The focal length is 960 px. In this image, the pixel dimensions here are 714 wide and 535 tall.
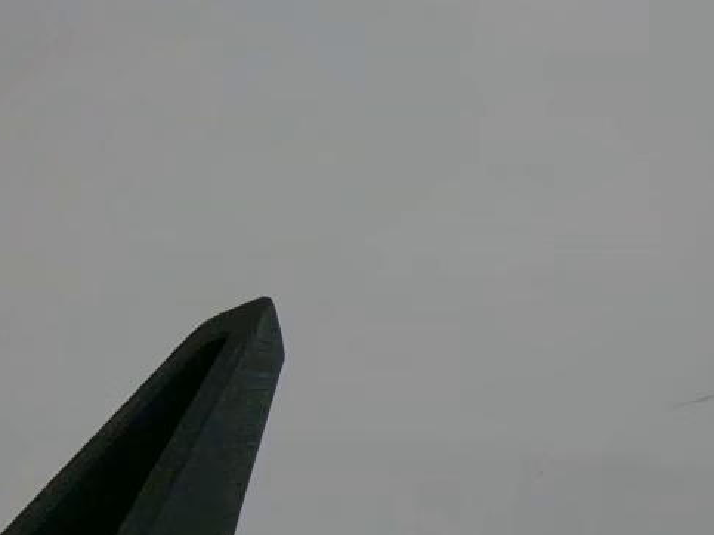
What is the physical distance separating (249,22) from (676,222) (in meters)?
0.27

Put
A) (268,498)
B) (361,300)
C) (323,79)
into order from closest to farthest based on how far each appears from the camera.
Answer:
(268,498), (361,300), (323,79)

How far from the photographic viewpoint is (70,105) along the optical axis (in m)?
0.50

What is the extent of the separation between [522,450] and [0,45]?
1.234 ft

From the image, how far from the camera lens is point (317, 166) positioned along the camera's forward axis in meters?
0.45

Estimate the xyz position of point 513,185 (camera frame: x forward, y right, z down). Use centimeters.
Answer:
(42.6, 7.1, -3.6)

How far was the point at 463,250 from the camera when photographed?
1.291ft

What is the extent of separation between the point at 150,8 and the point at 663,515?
42.0cm

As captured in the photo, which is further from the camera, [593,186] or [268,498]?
[593,186]

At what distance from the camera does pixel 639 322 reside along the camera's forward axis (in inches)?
13.86

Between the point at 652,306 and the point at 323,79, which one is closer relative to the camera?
the point at 652,306

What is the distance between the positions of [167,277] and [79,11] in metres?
0.24

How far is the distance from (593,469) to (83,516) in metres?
0.23

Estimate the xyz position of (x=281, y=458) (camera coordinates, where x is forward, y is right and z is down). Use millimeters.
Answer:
(320, -23, 63)

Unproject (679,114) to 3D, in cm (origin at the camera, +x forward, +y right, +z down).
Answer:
(46.4, 16.0, -7.7)

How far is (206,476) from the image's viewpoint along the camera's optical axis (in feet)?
0.37

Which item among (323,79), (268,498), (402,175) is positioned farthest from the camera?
(323,79)

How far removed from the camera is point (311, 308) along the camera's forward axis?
37.4 cm

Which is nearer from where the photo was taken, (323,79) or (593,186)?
(593,186)

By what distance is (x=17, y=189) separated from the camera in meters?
0.45

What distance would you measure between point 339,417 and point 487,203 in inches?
5.24

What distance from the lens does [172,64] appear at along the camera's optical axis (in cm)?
52.8

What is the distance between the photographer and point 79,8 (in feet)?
1.91
